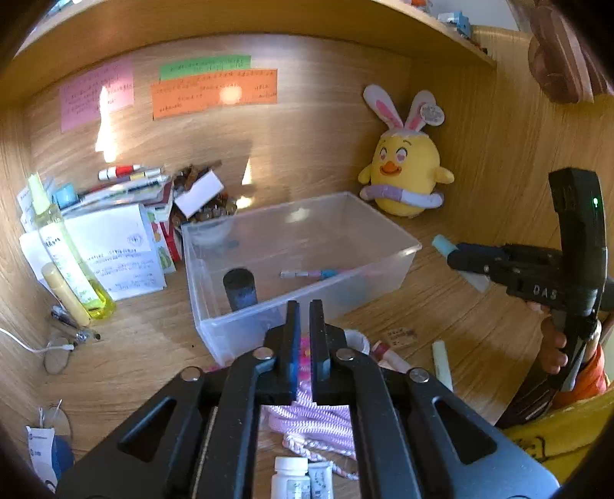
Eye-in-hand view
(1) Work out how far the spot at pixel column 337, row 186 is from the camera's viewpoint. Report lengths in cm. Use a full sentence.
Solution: Relative to the camera, the spot at pixel column 337, row 186 sits at a depth of 50.3 centimetres.
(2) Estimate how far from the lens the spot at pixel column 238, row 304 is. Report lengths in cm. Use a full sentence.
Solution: The distance between the lens and the spot at pixel column 238, row 304 is 18.5 centimetres.
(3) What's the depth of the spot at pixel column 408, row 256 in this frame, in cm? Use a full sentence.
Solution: Relative to the camera, the spot at pixel column 408, row 256 sits at a depth of 26.4 centimetres.
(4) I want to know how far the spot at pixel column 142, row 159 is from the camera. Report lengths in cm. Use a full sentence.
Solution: The z-distance from the camera to the spot at pixel column 142, row 159 is 29.4 centimetres.
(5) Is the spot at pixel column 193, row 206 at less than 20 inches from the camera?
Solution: yes
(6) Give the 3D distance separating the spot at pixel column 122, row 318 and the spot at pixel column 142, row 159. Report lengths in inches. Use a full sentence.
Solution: The vector from the spot at pixel column 122, row 318 to the spot at pixel column 142, row 159 has a length of 9.7 inches.
